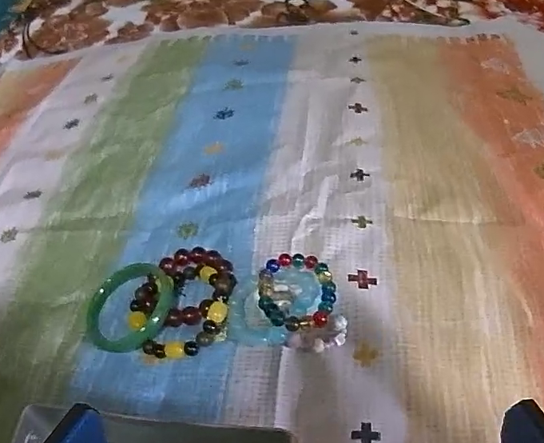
What's the z-distance of pixel (x=17, y=276) from the camera? Roughly 15.2 in from the viewpoint.
What depth would a depth sensor at the camera report for pixel (x=117, y=431)? Pixel (x=117, y=431) sits about 8.8 in away.
Does the camera see pixel (x=142, y=215) from a shorter distance than pixel (x=209, y=106)? Yep.
Estimate how far from the lens pixel (x=53, y=273) is. Estimated at 15.1 in.
